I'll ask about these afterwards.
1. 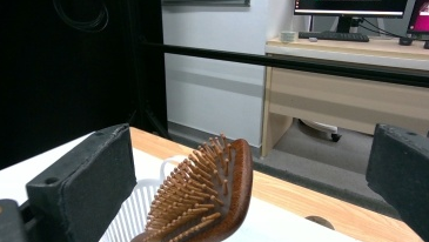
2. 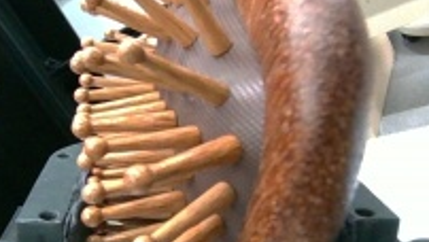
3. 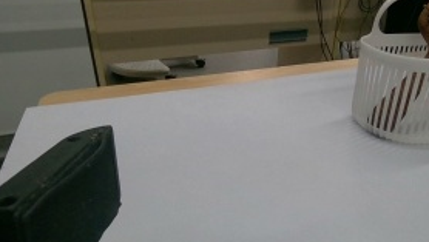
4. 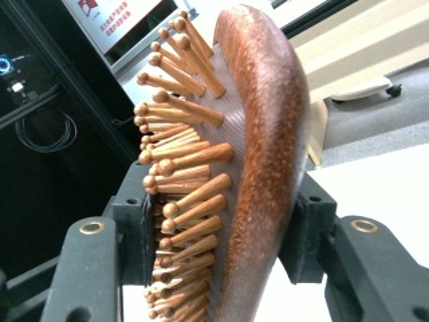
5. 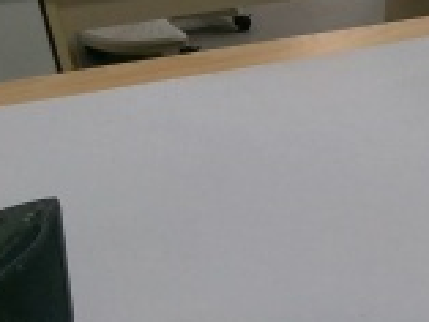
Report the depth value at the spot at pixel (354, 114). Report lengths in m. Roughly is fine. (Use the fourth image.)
roughly 1.7 meters

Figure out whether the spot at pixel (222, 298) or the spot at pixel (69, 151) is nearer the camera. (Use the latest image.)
the spot at pixel (222, 298)

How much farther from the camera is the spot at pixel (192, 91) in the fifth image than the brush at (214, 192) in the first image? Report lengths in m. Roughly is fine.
0.2 meters

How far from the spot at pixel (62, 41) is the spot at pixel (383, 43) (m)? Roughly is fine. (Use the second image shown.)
roughly 1.1 meters

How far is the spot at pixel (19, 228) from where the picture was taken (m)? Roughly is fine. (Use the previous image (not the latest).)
roughly 1.2 meters

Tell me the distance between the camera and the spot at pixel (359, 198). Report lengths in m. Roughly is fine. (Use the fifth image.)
roughly 0.3 meters

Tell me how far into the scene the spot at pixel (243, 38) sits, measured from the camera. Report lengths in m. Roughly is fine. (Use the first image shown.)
roughly 1.4 meters

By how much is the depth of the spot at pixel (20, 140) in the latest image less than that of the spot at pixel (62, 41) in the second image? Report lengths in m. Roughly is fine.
1.1 meters

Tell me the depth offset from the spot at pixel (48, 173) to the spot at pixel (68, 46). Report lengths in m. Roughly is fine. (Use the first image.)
roughly 1.3 meters

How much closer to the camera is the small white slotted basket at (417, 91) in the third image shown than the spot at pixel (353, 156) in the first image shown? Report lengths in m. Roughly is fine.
1.3 meters

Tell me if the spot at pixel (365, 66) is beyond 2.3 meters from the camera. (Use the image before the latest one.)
no

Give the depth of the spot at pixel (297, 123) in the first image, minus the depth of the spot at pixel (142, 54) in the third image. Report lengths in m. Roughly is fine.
0.6 meters

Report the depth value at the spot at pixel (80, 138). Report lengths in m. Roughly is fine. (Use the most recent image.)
roughly 0.4 meters

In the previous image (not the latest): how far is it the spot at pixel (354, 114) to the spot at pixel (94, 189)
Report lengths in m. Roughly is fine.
roughly 1.5 meters

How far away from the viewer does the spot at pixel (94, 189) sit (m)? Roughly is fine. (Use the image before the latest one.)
roughly 1.5 meters

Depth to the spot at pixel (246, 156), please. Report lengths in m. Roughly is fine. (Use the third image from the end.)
roughly 0.3 meters

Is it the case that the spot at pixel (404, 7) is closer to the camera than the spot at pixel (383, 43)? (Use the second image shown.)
yes

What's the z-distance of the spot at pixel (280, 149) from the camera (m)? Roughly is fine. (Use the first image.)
roughly 1.7 meters

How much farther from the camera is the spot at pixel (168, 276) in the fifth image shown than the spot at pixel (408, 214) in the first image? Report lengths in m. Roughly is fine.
0.2 meters

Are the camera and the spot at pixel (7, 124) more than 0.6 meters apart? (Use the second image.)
yes

